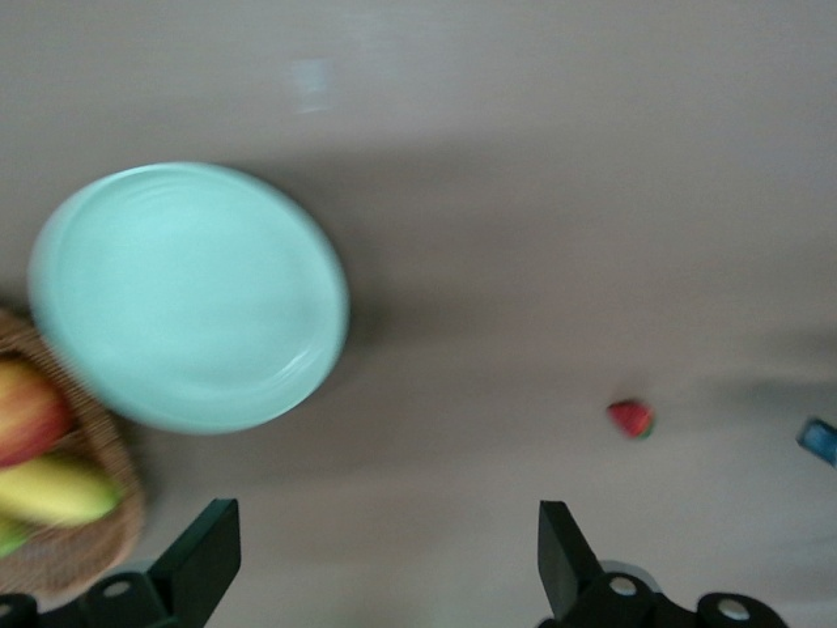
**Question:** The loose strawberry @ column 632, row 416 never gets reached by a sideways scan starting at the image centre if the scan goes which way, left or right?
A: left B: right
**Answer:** A

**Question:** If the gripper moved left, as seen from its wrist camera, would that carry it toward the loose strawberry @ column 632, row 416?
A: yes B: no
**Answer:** B

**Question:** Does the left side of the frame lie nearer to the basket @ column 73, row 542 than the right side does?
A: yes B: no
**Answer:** A

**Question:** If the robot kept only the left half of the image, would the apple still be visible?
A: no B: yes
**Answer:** B

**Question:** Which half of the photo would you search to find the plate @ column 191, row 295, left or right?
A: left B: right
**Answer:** A

